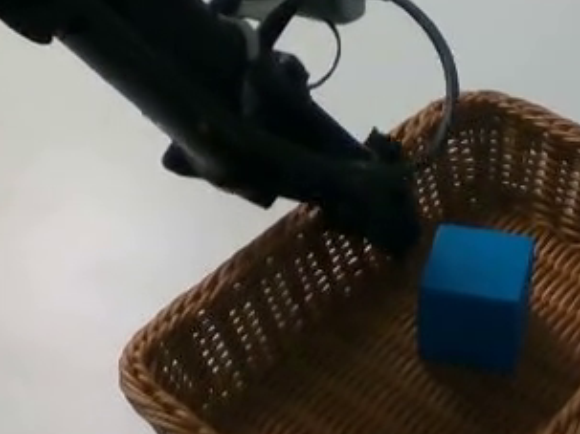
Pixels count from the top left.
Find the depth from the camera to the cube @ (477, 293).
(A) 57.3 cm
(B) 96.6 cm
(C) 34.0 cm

A

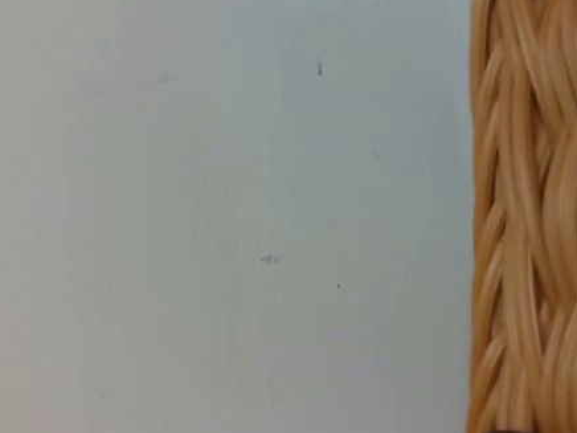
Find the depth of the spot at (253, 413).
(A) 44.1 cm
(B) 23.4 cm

B

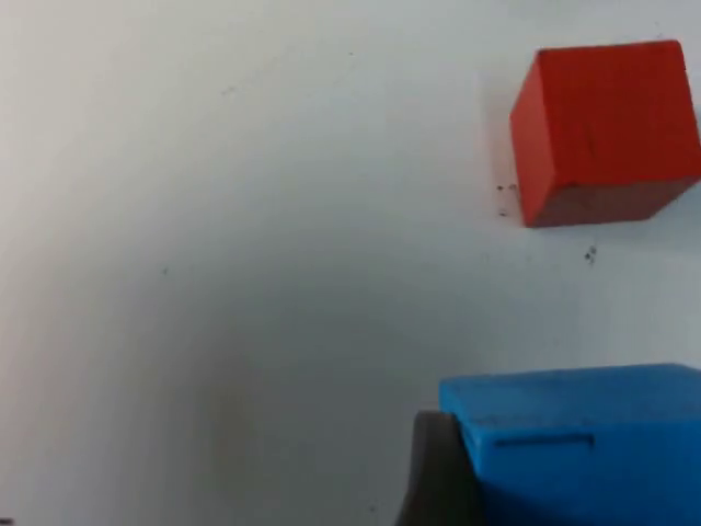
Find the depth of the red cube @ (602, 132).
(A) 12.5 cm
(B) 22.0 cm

B

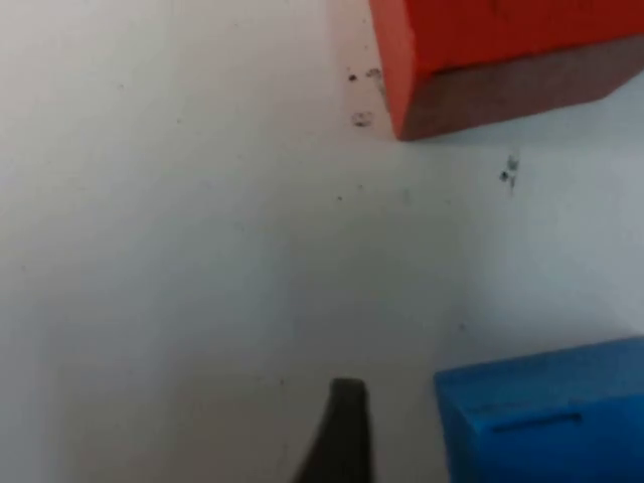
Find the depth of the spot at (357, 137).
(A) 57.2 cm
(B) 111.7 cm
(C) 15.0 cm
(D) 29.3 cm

C

